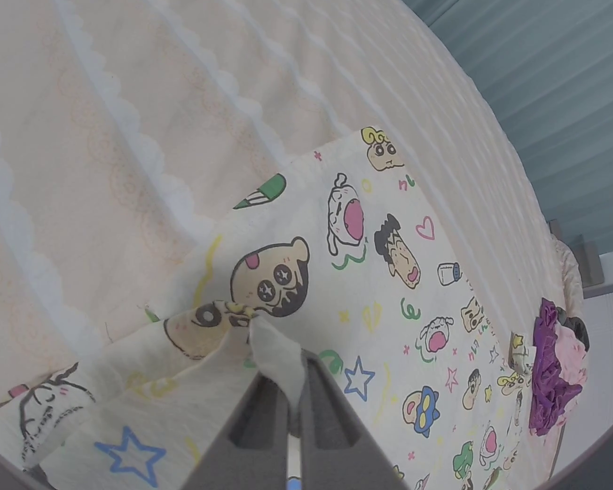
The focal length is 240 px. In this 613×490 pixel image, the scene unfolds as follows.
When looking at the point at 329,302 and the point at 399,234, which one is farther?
the point at 399,234

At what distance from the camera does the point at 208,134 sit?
134 mm

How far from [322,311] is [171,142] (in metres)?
0.13

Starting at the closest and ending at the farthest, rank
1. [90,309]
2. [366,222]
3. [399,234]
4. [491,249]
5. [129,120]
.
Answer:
1. [90,309]
2. [129,120]
3. [366,222]
4. [399,234]
5. [491,249]

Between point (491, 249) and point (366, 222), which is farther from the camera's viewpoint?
point (491, 249)

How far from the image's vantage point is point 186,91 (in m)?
0.13

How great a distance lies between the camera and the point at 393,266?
187mm

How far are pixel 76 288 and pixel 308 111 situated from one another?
19.8cm

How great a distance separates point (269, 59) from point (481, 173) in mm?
432

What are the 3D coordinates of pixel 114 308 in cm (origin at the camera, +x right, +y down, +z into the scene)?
(-8.5, 3.0, 9.0)

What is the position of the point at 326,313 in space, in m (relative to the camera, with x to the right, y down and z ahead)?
(0.012, 0.040, 0.140)

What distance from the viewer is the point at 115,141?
102mm

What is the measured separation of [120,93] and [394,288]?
0.23 m

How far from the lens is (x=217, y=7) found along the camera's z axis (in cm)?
16.4

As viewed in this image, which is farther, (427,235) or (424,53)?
(424,53)

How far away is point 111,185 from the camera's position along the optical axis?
0.323ft

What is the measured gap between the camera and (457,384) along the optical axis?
0.21 meters

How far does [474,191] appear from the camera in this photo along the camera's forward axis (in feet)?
1.14

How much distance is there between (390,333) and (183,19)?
0.996 feet

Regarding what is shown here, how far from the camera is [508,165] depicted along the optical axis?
0.61 meters

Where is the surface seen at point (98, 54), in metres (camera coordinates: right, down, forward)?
(-0.139, -0.126, 0.100)

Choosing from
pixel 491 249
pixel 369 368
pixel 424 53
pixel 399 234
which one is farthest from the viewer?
pixel 424 53

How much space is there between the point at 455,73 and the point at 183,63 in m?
0.84
